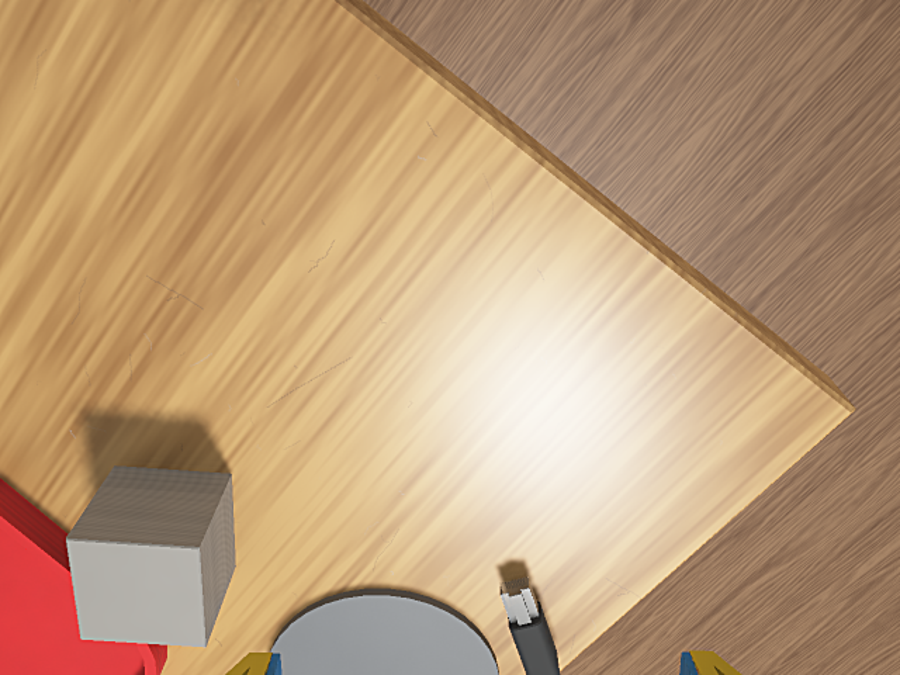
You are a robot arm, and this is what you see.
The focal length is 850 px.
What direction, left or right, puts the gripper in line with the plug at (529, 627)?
right
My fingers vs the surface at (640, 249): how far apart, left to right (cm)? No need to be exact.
6 cm to the right
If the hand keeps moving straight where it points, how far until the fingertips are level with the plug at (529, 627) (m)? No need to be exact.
0.16 m
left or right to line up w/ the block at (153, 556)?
left
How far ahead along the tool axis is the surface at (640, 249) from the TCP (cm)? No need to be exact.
16 cm
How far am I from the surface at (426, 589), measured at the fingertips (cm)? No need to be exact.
20 cm
